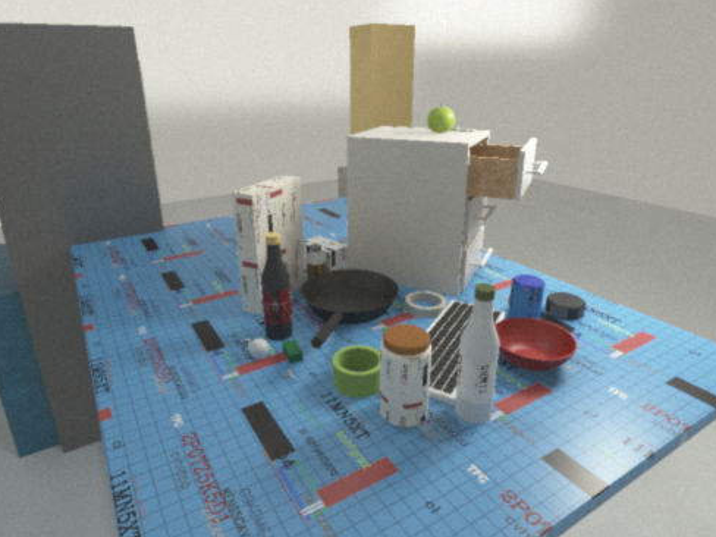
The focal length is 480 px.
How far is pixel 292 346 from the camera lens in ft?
3.174

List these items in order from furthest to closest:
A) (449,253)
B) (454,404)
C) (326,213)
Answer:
(326,213) > (449,253) > (454,404)

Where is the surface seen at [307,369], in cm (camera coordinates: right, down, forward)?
(-9.8, 19.4, 93.6)

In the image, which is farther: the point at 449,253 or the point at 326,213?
the point at 326,213

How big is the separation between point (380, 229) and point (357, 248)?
0.307 feet

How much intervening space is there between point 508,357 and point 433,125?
617mm

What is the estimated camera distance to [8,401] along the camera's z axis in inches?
66.43

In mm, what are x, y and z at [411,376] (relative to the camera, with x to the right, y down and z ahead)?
(83, 165, 744)

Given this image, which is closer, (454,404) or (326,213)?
(454,404)

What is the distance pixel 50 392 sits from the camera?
1.697 metres

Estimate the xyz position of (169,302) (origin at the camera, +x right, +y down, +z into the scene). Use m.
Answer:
(-0.472, 0.086, 1.192)

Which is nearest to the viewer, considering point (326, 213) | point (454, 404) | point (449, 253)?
point (454, 404)

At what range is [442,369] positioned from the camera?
35.74 inches

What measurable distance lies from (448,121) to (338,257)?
1.504 feet

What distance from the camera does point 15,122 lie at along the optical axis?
1377 millimetres

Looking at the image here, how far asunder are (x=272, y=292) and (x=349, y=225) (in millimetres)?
377

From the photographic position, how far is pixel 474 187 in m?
1.123

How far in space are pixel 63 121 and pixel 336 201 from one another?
1051 mm

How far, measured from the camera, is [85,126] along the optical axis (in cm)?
147.6

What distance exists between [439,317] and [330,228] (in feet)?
2.457

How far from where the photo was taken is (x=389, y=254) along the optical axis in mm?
1265

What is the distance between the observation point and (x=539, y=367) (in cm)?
89.2
